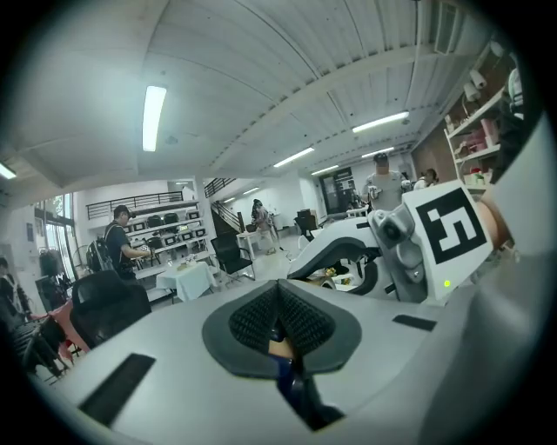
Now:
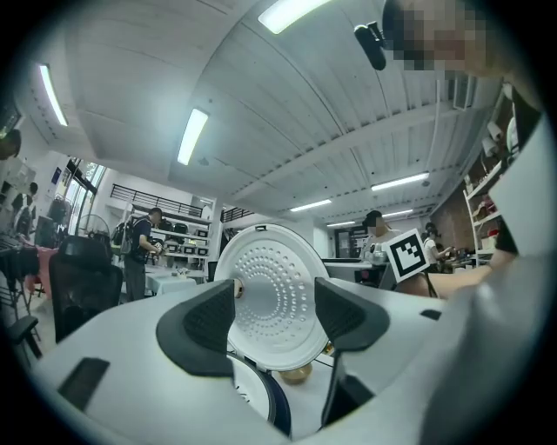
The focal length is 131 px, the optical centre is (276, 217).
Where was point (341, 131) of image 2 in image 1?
[316, 75]
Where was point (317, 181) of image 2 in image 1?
[295, 130]
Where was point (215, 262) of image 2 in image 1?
[216, 239]
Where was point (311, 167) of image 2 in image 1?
[287, 117]
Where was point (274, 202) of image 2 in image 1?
[255, 162]
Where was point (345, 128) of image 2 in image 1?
[319, 71]
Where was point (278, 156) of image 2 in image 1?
[251, 112]
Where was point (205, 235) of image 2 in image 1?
[197, 215]
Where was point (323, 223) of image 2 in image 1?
[307, 172]
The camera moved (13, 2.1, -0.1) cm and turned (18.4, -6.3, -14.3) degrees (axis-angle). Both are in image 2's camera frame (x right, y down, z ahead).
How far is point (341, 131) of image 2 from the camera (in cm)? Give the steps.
Same point in image 1: (316, 75)
Lens distortion: too large to triangulate
Depth by eye ≈ 161.1 cm
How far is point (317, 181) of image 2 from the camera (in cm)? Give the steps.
Same point in image 1: (295, 130)
Lens distortion: too large to triangulate
Depth by eye ≈ 296.9 cm
